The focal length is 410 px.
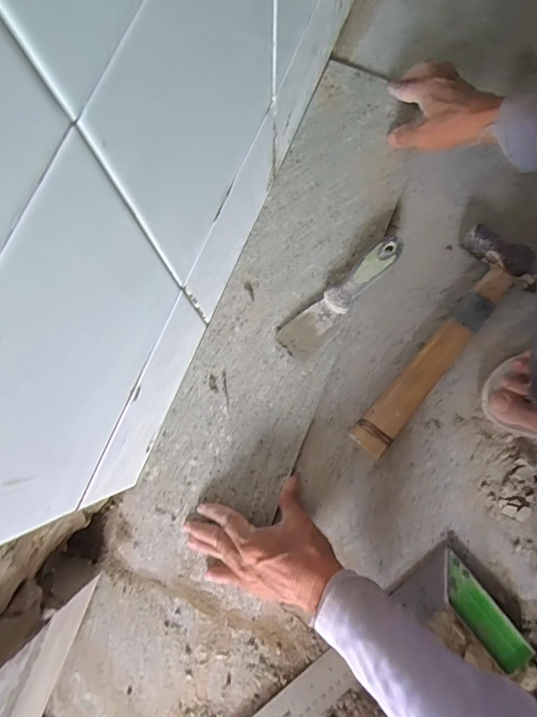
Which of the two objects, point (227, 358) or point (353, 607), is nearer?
point (353, 607)

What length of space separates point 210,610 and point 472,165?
2.013ft

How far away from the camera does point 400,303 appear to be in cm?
49.1

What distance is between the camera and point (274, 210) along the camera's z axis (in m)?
0.49

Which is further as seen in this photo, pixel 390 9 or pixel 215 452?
pixel 390 9

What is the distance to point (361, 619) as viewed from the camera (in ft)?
1.06

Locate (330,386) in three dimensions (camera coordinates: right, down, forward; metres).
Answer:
(0.071, 0.032, 0.476)

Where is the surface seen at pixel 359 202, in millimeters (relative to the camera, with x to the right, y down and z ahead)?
(111, -189, 496)

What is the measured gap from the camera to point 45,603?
354 millimetres

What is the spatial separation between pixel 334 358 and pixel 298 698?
0.36 meters

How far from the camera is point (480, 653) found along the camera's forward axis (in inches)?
16.48

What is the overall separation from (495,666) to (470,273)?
0.42 metres

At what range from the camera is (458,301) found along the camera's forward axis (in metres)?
0.49

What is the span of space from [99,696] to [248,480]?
0.877 feet

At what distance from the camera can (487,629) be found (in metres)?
0.42

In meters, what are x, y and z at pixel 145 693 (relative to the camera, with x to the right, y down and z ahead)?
(-0.128, 0.349, 0.426)

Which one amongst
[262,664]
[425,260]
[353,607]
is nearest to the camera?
[353,607]

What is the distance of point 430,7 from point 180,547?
741 mm

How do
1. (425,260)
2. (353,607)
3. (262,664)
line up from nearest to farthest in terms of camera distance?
(353,607) < (262,664) < (425,260)

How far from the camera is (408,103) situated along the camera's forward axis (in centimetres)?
48.7

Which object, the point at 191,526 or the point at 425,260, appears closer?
the point at 191,526

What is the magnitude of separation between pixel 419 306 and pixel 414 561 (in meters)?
0.29

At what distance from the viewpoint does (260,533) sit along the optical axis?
398 millimetres
